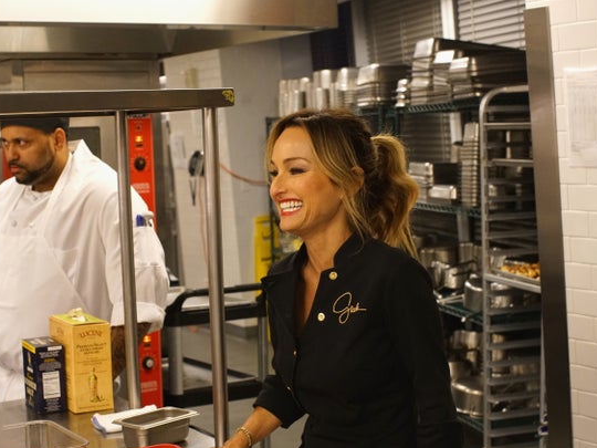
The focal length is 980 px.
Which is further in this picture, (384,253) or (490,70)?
(490,70)

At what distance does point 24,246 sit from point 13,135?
41cm

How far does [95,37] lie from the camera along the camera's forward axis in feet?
13.0

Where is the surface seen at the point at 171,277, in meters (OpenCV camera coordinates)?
(-0.71, 0.30, 5.44)

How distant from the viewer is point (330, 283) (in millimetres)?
2269

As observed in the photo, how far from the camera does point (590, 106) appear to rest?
3.69 metres

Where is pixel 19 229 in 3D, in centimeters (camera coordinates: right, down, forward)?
(-105, 2, 366)

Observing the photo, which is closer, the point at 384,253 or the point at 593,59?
the point at 384,253

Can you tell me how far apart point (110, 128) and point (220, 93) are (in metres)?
2.46

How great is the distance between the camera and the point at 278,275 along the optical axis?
2.40 meters

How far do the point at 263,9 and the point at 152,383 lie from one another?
2506mm

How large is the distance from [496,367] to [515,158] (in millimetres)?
1085

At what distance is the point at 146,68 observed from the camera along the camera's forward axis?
4.50 metres

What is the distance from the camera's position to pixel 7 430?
2111 mm

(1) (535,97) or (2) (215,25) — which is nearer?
(2) (215,25)

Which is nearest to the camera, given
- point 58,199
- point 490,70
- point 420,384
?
point 420,384

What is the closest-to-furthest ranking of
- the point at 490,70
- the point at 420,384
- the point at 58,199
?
the point at 420,384 → the point at 58,199 → the point at 490,70

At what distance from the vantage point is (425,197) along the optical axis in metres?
5.85

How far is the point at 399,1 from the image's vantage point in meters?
8.08

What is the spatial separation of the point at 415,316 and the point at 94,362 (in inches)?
36.9

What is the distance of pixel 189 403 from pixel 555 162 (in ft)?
6.63

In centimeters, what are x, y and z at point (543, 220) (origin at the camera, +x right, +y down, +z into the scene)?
(98, -1, 395)

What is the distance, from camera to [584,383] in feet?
12.7
